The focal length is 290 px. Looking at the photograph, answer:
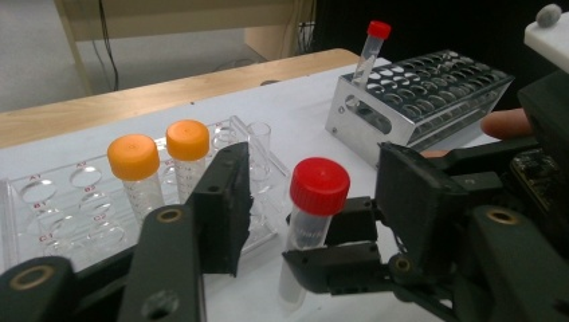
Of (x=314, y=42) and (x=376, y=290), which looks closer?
(x=376, y=290)

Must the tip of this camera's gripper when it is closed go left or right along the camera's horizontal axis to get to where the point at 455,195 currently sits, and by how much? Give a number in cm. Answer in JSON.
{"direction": "right", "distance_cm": 2.9}

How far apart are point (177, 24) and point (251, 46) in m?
0.934

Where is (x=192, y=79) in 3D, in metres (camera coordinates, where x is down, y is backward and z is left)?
(-0.129, -0.461, 0.145)

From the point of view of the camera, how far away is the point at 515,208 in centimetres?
11.5

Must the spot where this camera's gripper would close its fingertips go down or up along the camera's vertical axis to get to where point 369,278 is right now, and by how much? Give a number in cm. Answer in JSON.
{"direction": "down", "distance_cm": 4.3}

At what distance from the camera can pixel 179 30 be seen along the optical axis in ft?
4.739

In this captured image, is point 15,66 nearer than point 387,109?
No

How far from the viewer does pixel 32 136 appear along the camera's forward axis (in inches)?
12.74

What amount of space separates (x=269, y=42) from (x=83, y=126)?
74.23 inches

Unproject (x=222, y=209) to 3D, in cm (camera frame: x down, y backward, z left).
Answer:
(1.2, -7.4, 1.6)

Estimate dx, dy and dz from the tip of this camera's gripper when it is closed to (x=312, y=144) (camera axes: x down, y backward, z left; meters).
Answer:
(-0.022, -0.236, -0.023)

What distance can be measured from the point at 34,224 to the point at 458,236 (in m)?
0.191

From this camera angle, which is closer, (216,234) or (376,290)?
(216,234)

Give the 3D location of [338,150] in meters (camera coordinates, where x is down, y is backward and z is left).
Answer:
(-0.012, -0.344, -0.064)

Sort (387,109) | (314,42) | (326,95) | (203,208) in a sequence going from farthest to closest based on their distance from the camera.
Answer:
(314,42) > (326,95) > (387,109) > (203,208)

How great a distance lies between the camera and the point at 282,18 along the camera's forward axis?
5.654ft

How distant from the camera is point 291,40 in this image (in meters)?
1.814

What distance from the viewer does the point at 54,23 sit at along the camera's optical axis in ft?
7.076

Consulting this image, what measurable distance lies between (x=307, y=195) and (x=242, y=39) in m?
2.546

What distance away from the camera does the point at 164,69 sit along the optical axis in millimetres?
1859

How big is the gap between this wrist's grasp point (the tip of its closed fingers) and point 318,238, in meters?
0.030

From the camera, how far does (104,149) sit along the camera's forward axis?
29.5 cm

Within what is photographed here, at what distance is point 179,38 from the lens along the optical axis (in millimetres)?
2250

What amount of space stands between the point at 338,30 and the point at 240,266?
1421 mm

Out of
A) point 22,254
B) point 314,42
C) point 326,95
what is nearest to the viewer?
point 22,254

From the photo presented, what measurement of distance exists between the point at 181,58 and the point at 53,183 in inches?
80.51
